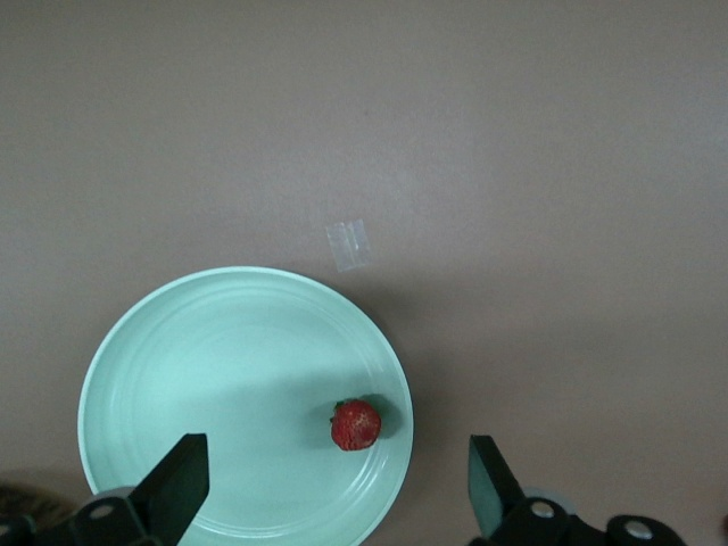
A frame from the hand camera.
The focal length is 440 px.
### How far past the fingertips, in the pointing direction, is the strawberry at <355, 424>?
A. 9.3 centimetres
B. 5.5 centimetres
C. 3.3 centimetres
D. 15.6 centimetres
A

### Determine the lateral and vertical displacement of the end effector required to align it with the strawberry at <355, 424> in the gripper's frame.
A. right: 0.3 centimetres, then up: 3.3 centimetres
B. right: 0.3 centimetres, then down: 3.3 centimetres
B

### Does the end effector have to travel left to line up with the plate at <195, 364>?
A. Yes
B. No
A

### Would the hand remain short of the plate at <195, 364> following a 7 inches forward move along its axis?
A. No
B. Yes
A

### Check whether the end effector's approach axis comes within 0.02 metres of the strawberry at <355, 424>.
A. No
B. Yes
A

